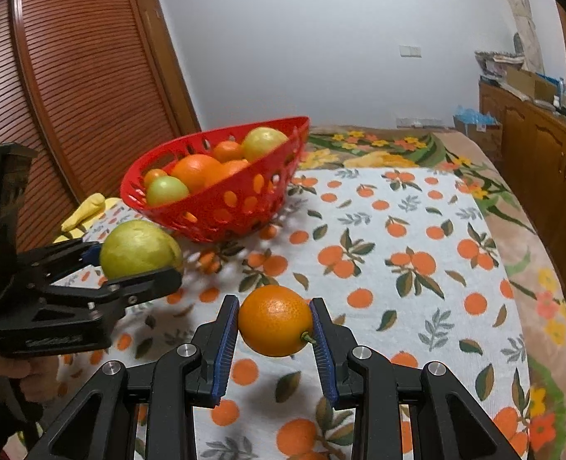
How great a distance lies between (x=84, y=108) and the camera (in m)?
0.721

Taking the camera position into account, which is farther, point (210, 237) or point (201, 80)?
point (201, 80)

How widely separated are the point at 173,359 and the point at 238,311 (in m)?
0.047

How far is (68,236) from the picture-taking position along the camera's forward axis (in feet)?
1.932

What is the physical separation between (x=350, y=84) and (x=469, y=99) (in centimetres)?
103.6

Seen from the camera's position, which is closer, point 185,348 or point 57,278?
point 185,348

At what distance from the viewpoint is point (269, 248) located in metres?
0.269

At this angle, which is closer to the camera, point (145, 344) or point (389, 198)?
point (145, 344)

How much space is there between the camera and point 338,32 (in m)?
1.494

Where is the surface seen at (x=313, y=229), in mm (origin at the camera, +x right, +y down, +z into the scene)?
(33, -1, 277)

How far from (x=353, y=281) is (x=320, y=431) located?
0.125m

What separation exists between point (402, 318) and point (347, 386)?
0.412 feet

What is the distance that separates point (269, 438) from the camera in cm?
12.1

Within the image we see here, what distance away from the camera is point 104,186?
2.869ft

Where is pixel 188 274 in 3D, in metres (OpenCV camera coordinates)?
(-0.102, 0.049, 0.262)

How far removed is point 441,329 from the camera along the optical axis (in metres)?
0.152

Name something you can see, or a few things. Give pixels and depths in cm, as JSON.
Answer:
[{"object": "red perforated basket", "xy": [238, 207], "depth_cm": 22.8}, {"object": "large yellow-green citrus fruit", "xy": [137, 248], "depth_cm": 14.9}]

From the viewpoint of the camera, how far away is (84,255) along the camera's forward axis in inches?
6.39
